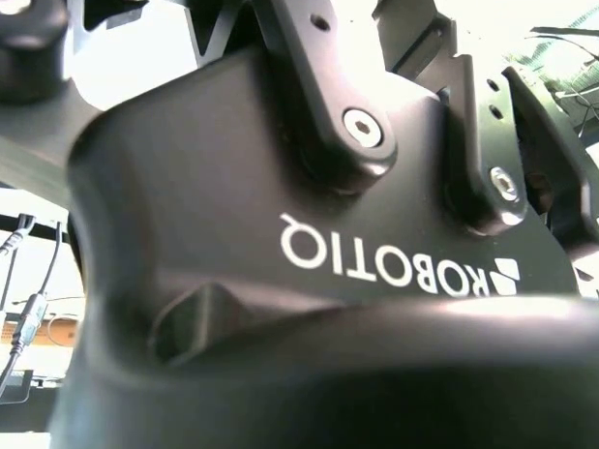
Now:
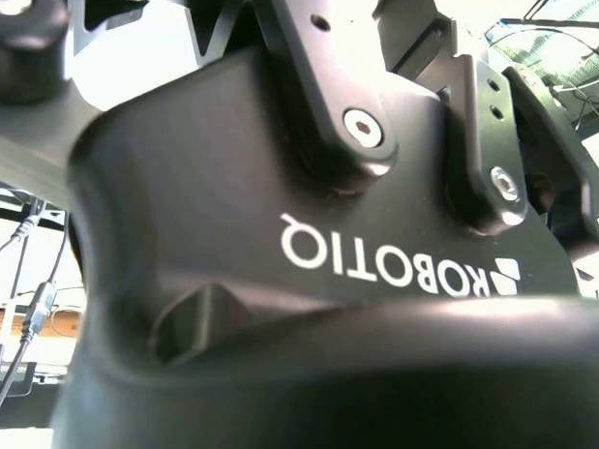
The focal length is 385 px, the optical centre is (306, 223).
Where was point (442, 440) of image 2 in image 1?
on the gripper
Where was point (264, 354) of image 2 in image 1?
on the gripper
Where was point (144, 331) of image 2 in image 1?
on the gripper
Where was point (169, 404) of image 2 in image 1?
on the gripper
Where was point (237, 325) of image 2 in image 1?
on the gripper
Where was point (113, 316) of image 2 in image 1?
on the gripper
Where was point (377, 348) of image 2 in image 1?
on the gripper
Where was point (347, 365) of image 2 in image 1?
on the gripper
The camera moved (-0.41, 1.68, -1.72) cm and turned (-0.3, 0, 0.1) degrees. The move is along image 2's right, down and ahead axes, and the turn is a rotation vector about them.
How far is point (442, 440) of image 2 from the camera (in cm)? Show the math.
In image 1: it moves with the camera, so can't triangulate
Depth ≈ 5.2 cm
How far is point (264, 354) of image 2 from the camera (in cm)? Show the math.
In image 1: it moves with the camera, so can't triangulate
Depth ≈ 6.2 cm
